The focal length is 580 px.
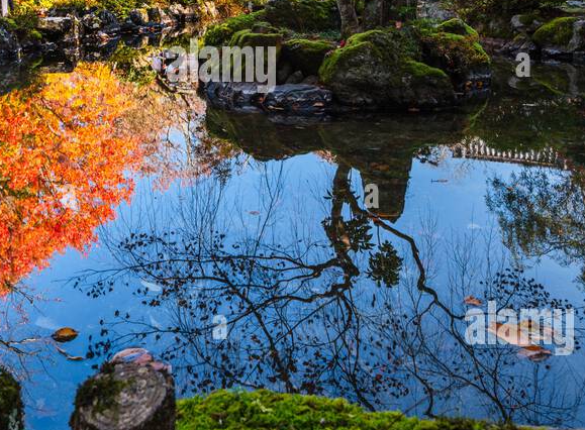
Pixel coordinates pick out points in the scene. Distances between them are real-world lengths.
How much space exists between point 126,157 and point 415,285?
3853 millimetres

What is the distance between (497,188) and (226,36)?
25.4 ft

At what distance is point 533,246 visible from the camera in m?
4.59

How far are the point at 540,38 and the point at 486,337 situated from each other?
42.8ft

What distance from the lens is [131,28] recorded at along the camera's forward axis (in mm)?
19017

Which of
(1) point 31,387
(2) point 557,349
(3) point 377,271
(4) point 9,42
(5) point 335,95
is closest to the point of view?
(1) point 31,387

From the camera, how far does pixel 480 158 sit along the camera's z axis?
21.8ft

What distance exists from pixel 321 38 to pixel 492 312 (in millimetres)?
8183

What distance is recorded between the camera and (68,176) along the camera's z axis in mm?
5809

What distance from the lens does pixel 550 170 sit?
248 inches

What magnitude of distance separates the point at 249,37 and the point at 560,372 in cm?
827

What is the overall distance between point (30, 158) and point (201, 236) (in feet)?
9.50

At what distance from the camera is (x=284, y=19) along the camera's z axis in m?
13.2

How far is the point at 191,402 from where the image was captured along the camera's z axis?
2.27 m

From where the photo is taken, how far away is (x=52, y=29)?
51.5ft

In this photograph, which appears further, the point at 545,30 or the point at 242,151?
the point at 545,30

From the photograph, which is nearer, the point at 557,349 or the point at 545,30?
the point at 557,349

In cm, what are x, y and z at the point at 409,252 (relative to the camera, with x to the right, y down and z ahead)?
(82, 24, 444)

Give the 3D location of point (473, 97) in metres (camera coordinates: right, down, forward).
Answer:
(2.98, -2.03, 9.91)

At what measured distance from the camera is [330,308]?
12.1 ft

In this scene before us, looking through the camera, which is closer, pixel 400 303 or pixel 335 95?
pixel 400 303

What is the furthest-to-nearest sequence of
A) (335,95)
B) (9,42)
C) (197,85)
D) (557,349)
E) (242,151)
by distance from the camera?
1. (9,42)
2. (197,85)
3. (335,95)
4. (242,151)
5. (557,349)

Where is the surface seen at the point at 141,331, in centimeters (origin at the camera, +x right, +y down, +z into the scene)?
(-88, 65, 338)
